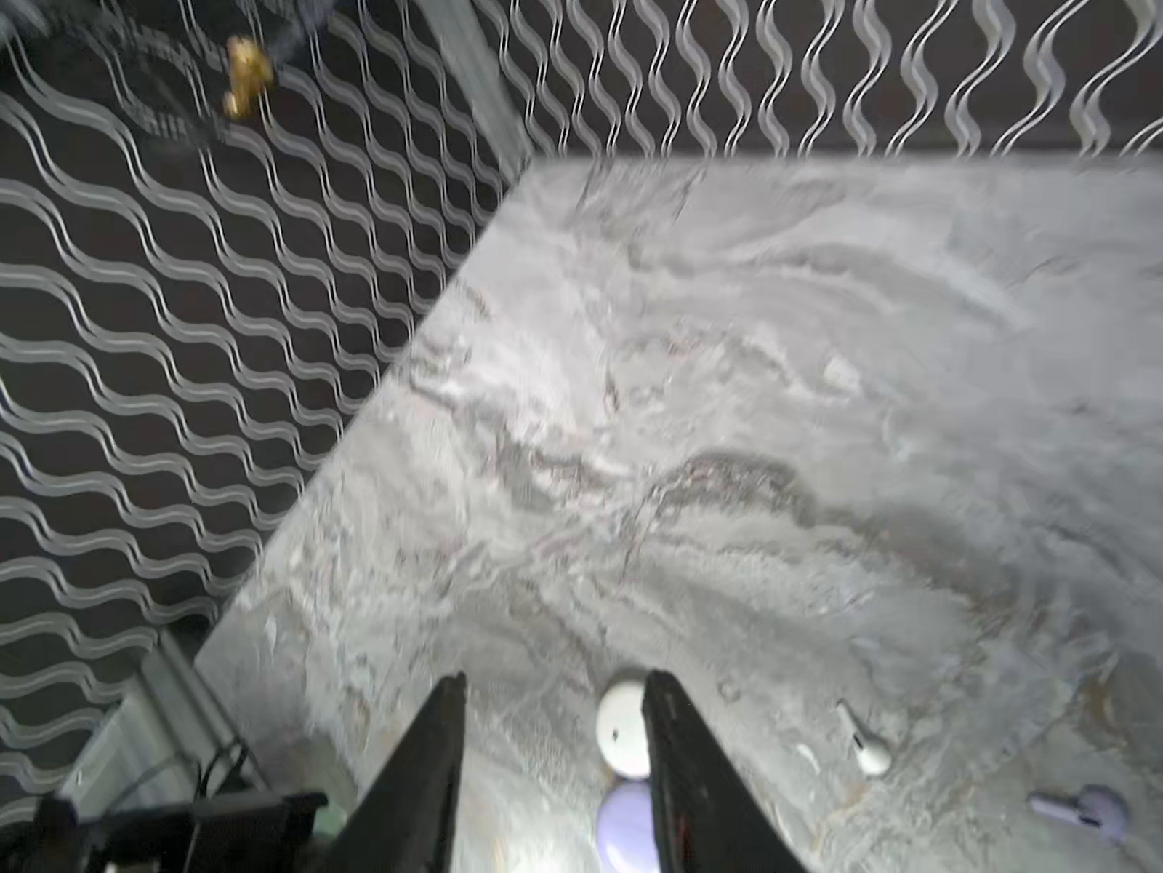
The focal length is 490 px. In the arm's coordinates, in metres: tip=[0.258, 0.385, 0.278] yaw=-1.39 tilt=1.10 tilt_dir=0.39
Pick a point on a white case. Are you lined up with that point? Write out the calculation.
White case: at (621, 725)
Going straight down, the gripper lands at: (718, 747)
Offset right in the image ≈ -0.055 m
Offset up in the image ≈ 0.012 m
Image right, in the arm's axes = (cos(yaw), sin(yaw)) = (cos(-1.39), sin(-1.39)) = (0.180, -0.984)
Image up, in the arm's axes = (-sin(yaw), cos(yaw)) = (0.984, 0.180)
Move = offset right × image right + offset up × image up = -0.055 × (0.180, -0.984) + 0.012 × (0.984, 0.180) = (0.002, 0.056) m
New position = tip + move = (0.258, 0.385) + (0.002, 0.056) = (0.260, 0.441) m
Distance to move = √(0.002² + 0.056²) = 0.056 m
Lined up (within 0.02 m)? 0.056 ≥ 0.02, so no
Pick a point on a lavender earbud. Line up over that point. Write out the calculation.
Lavender earbud: at (1082, 809)
Going straight down, the gripper lands at: (718, 747)
Offset right in the image ≈ 0.165 m
Offset up in the image ≈ -0.027 m
Image right, in the arm's axes = (cos(yaw), sin(yaw)) = (cos(-1.39), sin(-1.39)) = (0.180, -0.984)
Image up, in the arm's axes = (-sin(yaw), cos(yaw)) = (0.984, 0.180)
Move = offset right × image right + offset up × image up = 0.165 × (0.180, -0.984) + (-0.027) × (0.984, 0.180) = (0.003, -0.167) m
New position = tip + move = (0.258, 0.385) + (0.003, -0.167) = (0.261, 0.218) m
Distance to move = √(0.003² + (-0.167)²) = 0.167 m
Lined up to begin with (within 0.02 m)? 0.167 ≥ 0.02, so no
